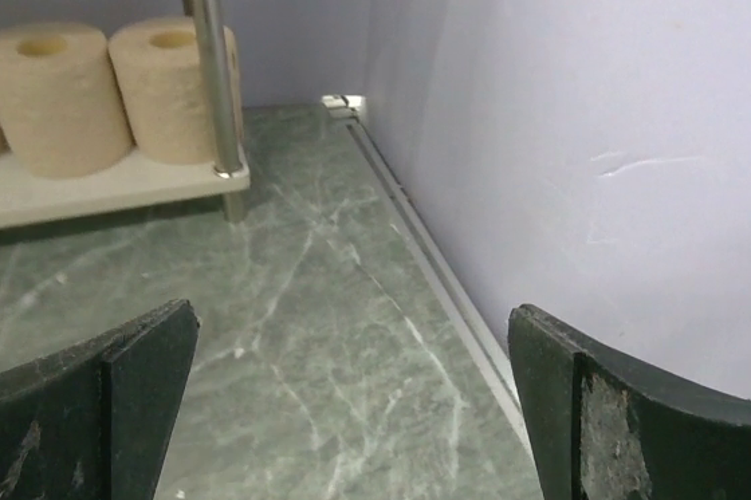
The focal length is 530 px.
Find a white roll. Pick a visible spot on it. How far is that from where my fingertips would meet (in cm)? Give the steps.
Where the fingertips would meet: at (361, 308), depth ≈ 14.9 cm
White roll: at (154, 51), depth ≈ 47.5 cm
Forward = object depth - fingertip depth = 47.5 - 14.9 = 32.6 cm
Right of the fingertips ≈ -19.4 cm
Down from the fingertips ≈ -19.5 cm
Distance = sqrt(forward^2 + right^2 + down^2) = sqrt(32.6^2 + (-19.4)^2 + (-19.5)^2) = 42.7 cm
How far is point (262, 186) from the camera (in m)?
0.622
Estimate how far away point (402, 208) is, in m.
0.628
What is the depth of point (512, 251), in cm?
49.0
